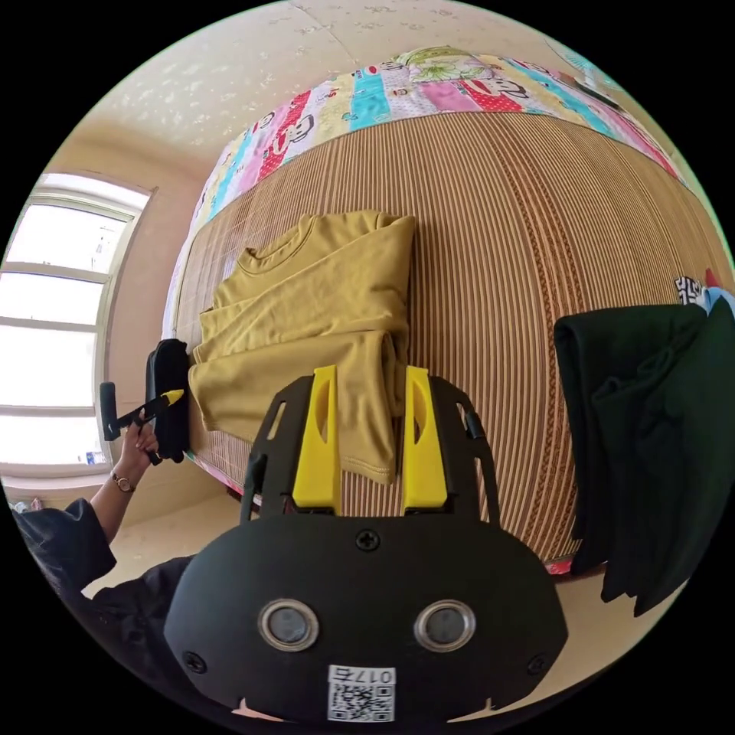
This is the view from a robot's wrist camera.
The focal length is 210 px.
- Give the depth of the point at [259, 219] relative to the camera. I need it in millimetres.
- Approximately 435 millimetres.
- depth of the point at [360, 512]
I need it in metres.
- Maybe 0.296 metres.
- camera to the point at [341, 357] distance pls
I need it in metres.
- About 0.279 metres.
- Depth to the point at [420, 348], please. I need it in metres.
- About 0.270 metres.
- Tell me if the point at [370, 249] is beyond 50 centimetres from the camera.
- No.
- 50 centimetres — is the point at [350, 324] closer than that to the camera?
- Yes.
